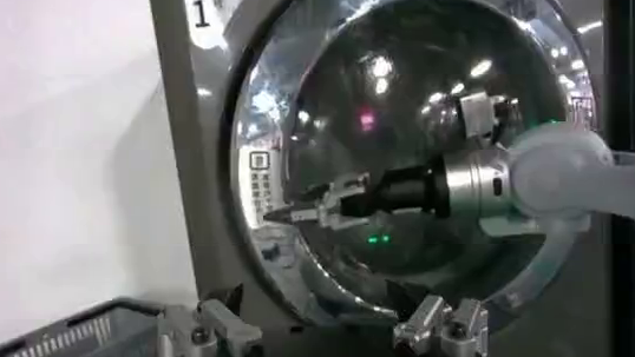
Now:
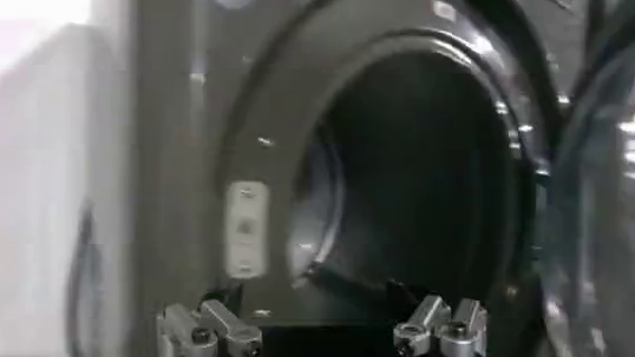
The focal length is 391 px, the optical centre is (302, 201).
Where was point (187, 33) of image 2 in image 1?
[190, 81]
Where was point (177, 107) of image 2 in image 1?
[193, 125]
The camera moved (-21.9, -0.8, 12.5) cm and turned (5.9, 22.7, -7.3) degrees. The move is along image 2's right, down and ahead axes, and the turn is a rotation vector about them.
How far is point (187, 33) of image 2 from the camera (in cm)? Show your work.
Same point in image 1: (190, 81)
Lens distortion: small
With the camera's turn undone = (190, 81) rotated by (-5.9, -22.7, 7.3) degrees = (16, 77)
Parallax in x = 16 - 187 = -171 px
Pixels from centre = 16 - 302 = -286 px
Depth = (focal length · move right - pixels from centre · move ahead) / parallax = (391 · (-21.9) - (-286) · 12.5) / (-171) = (-8562.9 - (-3575)) / (-171) = -4987.9 / (-171) = 29.2 cm
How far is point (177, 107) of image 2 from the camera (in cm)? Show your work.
Same point in image 1: (193, 125)
Lens distortion: small
With the camera's turn undone = (193, 125) rotated by (-5.9, -22.7, 7.3) degrees = (10, 128)
Parallax in x = 10 - 177 = -167 px
Pixels from centre = 10 - 302 = -292 px
Depth = (focal length · move right - pixels from centre · move ahead) / parallax = (391 · (-21.9) - (-292) · 12.5) / (-167) = (-8562.9 - (-3650)) / (-167) = -4912.9 / (-167) = 29.4 cm
